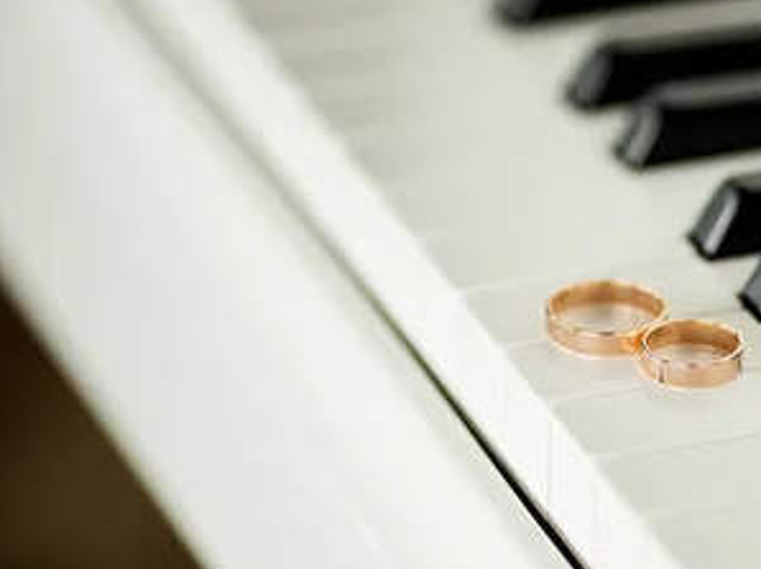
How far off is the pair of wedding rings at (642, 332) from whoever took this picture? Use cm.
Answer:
About 60.2 cm
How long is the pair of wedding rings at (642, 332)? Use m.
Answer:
About 0.039 m
